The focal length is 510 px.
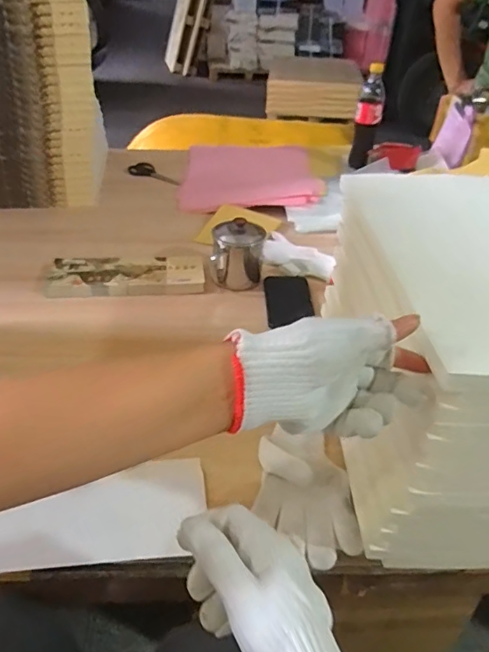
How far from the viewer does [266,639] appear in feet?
0.954

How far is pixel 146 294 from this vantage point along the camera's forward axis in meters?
0.871

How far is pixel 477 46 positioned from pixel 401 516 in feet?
5.557

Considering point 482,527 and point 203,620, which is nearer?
point 203,620

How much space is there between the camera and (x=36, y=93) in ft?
3.334

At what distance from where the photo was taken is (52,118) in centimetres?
104.4

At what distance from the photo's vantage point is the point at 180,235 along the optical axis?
1061mm

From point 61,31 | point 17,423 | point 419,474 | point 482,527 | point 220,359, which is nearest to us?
point 17,423

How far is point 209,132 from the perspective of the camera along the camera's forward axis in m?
2.072

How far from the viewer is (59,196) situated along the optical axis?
3.714ft

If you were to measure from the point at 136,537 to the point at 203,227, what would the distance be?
0.702 meters

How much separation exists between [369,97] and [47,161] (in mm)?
765

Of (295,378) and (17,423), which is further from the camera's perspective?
(295,378)

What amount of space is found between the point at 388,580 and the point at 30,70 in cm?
107.2

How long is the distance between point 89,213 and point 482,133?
0.963 meters

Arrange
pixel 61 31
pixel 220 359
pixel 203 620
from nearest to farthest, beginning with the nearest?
pixel 220 359 < pixel 203 620 < pixel 61 31

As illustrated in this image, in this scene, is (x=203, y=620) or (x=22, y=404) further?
(x=203, y=620)

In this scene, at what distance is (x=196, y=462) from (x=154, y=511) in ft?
0.267

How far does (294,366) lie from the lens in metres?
0.314

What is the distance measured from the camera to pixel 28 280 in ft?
2.944

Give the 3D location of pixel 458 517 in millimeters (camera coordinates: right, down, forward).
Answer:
(189, 170, 452)

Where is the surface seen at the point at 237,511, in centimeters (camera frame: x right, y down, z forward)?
(-0.5, 13.4, 36.5)

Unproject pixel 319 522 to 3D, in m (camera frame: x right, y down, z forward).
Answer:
(0.077, 0.205, 0.526)
